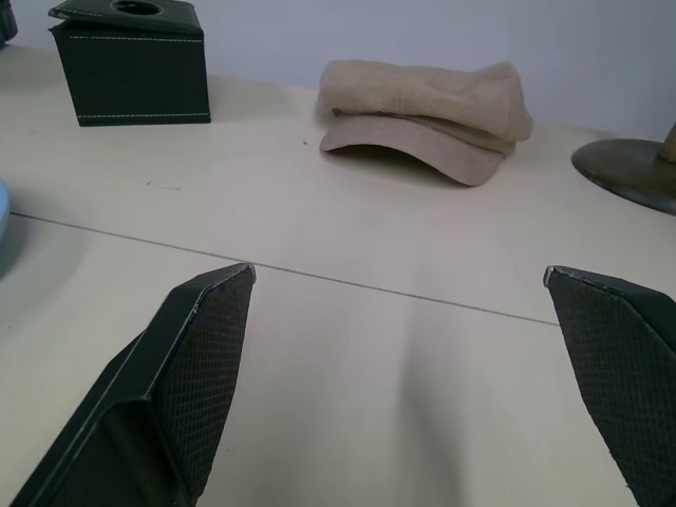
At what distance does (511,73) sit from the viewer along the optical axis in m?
0.391

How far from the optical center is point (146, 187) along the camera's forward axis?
0.300 meters

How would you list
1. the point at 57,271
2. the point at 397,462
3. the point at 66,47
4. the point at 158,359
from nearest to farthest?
the point at 158,359, the point at 397,462, the point at 57,271, the point at 66,47

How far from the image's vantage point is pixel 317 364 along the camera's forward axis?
6.94 inches

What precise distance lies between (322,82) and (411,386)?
286mm

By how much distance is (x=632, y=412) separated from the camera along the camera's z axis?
2.75 inches

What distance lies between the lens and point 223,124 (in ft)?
1.391

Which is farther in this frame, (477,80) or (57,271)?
(477,80)

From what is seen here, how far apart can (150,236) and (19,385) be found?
0.110 m

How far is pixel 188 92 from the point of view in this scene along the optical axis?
0.397m

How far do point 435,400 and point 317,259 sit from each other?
0.107 m

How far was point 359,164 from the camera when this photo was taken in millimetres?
369

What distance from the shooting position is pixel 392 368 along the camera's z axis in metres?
0.179

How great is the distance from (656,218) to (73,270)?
420 mm

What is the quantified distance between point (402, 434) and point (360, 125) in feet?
0.856

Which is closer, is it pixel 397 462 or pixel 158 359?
pixel 158 359

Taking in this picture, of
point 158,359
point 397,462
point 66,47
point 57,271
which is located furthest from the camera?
point 66,47

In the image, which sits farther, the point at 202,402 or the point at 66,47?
the point at 66,47

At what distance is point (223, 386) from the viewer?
7.7 cm

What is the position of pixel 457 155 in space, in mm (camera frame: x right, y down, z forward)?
(108, -84, 356)

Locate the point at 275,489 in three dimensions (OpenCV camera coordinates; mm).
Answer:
(-18, 74, 129)

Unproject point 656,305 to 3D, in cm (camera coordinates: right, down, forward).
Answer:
(5.6, 0.9, 7.0)

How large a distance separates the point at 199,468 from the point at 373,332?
0.447ft
